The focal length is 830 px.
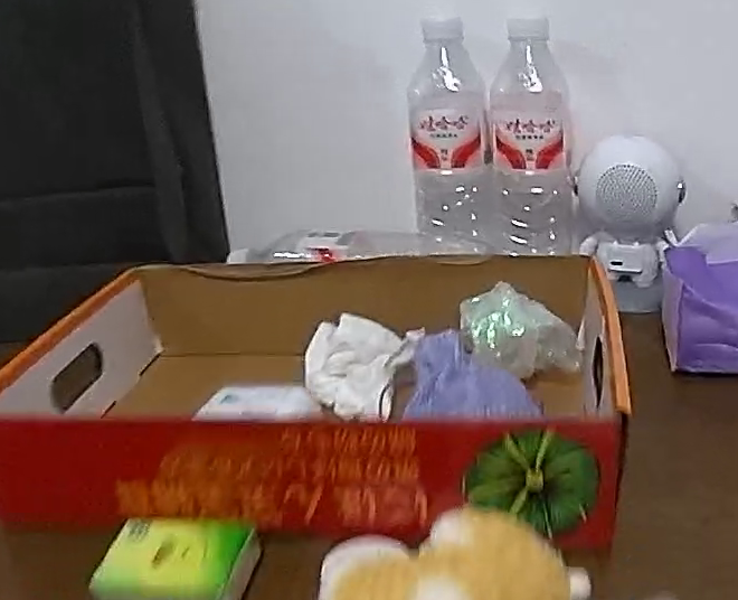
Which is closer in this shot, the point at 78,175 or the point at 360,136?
the point at 78,175

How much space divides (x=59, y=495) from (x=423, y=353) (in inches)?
8.34

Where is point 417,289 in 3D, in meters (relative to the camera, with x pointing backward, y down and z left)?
(-0.555, -0.007, -0.032)

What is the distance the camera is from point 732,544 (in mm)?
345

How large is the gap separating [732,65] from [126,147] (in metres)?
0.480

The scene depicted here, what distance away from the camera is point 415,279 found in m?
0.553

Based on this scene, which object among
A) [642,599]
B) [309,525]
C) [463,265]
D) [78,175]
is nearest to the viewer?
[642,599]

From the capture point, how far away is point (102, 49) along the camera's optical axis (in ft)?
1.941

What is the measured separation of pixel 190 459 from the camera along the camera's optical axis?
1.206ft

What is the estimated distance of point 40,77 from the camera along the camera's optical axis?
0.612 m

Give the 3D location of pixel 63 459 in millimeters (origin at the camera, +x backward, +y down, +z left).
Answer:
(-382, 74, 150)

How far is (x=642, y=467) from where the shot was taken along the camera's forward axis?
1.364 feet

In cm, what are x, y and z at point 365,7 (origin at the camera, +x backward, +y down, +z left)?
(-65.9, -24.3, 0.5)

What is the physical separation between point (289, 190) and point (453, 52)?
19.4 cm

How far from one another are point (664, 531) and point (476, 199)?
34.7 centimetres

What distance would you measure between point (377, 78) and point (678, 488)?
1.397 feet

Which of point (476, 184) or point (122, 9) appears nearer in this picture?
point (122, 9)

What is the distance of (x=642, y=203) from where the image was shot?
1.970 ft

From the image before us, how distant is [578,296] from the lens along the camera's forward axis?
536 millimetres

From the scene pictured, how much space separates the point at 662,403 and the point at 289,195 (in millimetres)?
384

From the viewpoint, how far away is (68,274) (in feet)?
2.166

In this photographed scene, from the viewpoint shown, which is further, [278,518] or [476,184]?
[476,184]

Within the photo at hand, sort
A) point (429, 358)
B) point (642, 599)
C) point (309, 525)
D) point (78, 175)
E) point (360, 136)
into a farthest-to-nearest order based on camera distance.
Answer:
point (360, 136) > point (78, 175) > point (429, 358) > point (309, 525) > point (642, 599)
